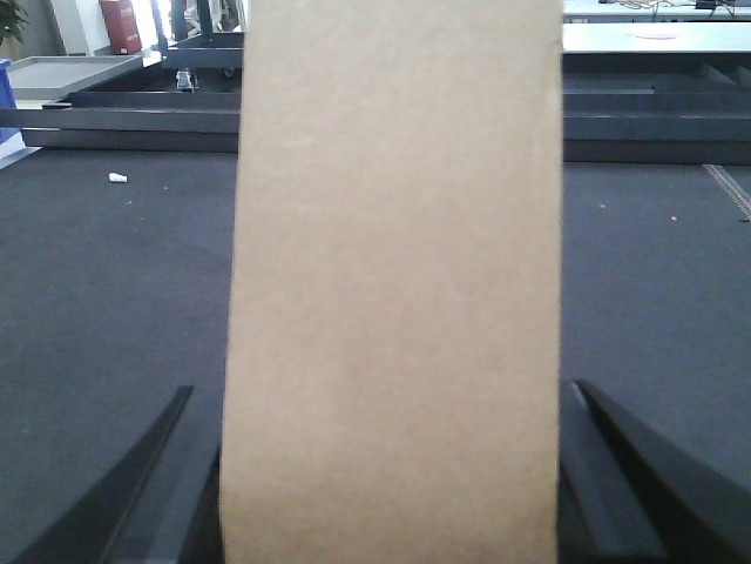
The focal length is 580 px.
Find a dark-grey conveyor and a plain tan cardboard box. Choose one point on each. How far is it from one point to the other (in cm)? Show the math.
Dark-grey conveyor: pixel (106, 283), depth ≈ 73.7 cm
Plain tan cardboard box: pixel (392, 293), depth ≈ 8.2 cm
Gap across the image ≈ 34.2 cm
Depth gap = 73.7 − 8.2 = 65.5 cm
Distance = √(gap across the image² + depth gap²) = √(34.2² + 65.5²) = 73.9 cm
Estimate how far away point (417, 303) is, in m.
0.082
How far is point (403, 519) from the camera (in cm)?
8.2
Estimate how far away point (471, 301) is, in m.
0.082
